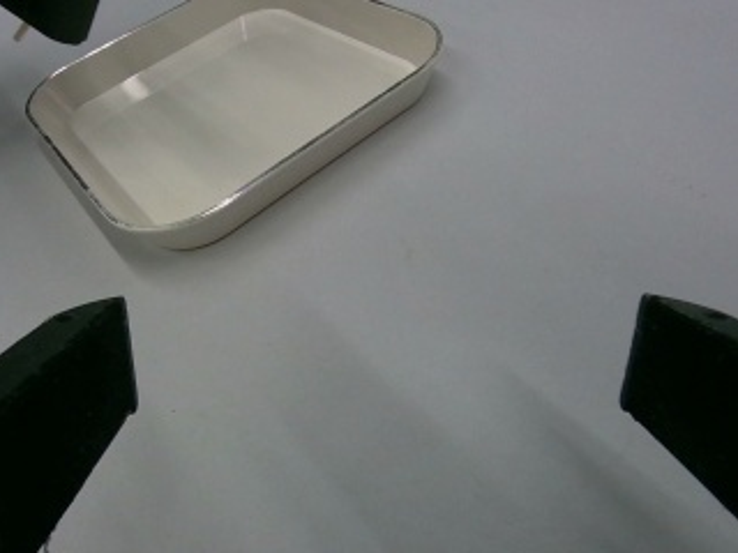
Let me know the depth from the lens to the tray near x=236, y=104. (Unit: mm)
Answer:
About 220 millimetres
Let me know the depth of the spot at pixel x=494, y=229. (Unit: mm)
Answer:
About 161 millimetres
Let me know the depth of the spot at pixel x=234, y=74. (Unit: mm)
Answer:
About 236 millimetres
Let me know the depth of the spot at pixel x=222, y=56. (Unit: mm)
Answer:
About 249 millimetres
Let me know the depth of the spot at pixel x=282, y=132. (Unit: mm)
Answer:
About 202 millimetres
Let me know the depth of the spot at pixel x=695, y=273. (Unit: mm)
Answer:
About 143 millimetres
